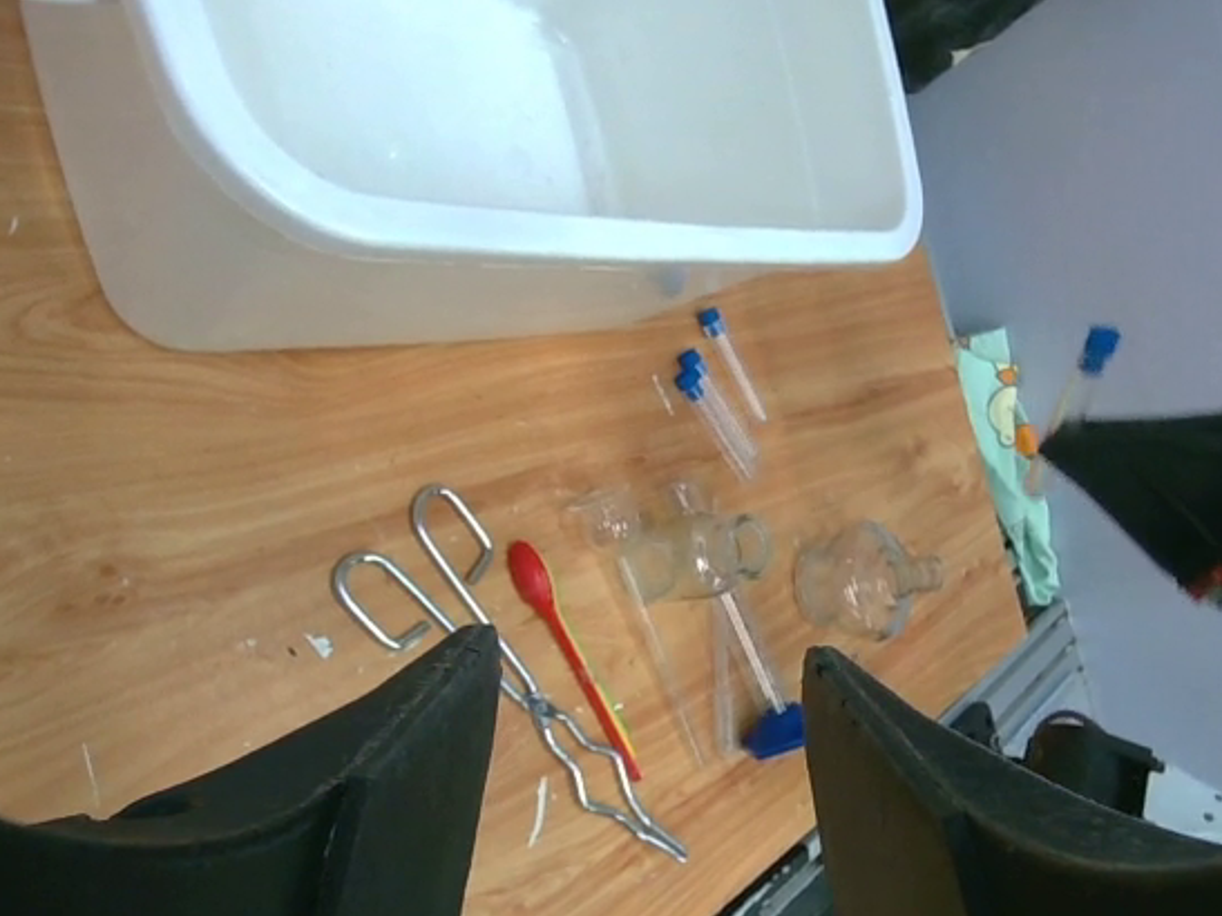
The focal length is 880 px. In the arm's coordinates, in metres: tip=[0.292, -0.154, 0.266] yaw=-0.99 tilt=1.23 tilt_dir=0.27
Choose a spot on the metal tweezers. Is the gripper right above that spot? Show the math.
Metal tweezers: pixel (633, 821)
Where the gripper would land: (218, 698)
Gap right in the picture: about 0.217 m
Gap up in the picture: about -0.052 m
Picture right, in the arm's axes = (cos(yaw), sin(yaw)) = (cos(-0.99), sin(-0.99)) = (0.549, -0.836)
Picture up, in the arm's axes = (-sin(yaw), cos(yaw)) = (0.836, 0.549)
Move = gap right * picture right + gap up * picture up = 0.217 * (0.549, -0.836) + (-0.052) * (0.836, 0.549) = (0.076, -0.210) m
Goal = tip + move = (0.292, -0.154) + (0.076, -0.210) = (0.368, -0.364) m
Distance to move = sqrt(0.076^2 + (-0.210)^2) = 0.223 m
Lined up (within 0.02 m)? 0.223 >= 0.02, so no
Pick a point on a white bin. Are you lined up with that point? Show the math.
White bin: pixel (213, 112)
Where the gripper would land: (218, 698)
Gap right in the picture: about -0.066 m
Gap up in the picture: about 0.116 m
Picture right, in the arm's axes = (cos(yaw), sin(yaw)) = (cos(-0.99), sin(-0.99)) = (0.549, -0.836)
Picture up, in the arm's axes = (-sin(yaw), cos(yaw)) = (0.836, 0.549)
Move = gap right * picture right + gap up * picture up = -0.066 * (0.549, -0.836) + 0.116 * (0.836, 0.549) = (0.061, 0.119) m
Goal = tip + move = (0.292, -0.154) + (0.061, 0.119) = (0.353, -0.035) m
Distance to move = sqrt(0.061^2 + 0.119^2) = 0.134 m
Lined up (within 0.02 m)? 0.134 >= 0.02, so no
